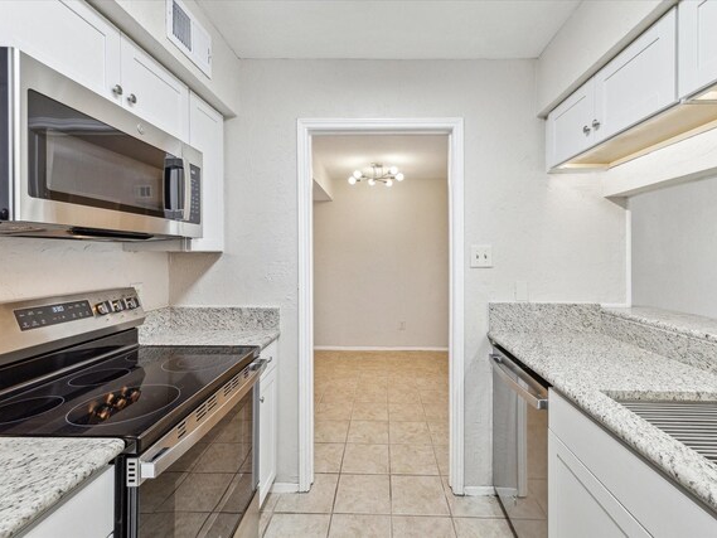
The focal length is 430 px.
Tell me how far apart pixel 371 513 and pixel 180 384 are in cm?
129

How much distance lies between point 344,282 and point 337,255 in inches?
15.3

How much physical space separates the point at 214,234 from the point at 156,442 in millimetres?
1326

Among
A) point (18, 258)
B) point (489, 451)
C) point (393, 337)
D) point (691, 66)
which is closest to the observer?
point (691, 66)

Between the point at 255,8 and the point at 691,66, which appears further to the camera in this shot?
the point at 255,8

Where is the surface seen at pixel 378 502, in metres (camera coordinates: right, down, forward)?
(0.11, 1.20, 2.23)

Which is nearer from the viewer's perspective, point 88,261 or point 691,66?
point 691,66

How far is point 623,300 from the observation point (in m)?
2.22

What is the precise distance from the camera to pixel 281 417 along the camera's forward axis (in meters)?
2.36

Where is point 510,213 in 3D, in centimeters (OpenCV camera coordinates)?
(81, -29, 227)

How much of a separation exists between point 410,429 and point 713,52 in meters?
2.74

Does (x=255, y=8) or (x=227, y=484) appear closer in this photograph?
(x=227, y=484)

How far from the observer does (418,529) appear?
6.58 ft

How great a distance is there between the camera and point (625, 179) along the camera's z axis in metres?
2.04

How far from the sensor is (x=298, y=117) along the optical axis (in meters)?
2.32

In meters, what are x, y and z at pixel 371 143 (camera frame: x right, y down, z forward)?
(0.12, -1.18, 4.05)

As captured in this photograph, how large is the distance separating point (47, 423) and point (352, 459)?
6.41 feet

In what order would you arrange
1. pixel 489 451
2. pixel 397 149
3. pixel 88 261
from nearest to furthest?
pixel 88 261, pixel 489 451, pixel 397 149

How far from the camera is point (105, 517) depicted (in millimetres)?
924

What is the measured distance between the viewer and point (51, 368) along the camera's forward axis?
57.0 inches

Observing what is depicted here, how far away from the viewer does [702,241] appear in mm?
1646

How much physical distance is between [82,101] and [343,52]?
1405mm

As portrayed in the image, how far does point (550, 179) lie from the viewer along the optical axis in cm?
225
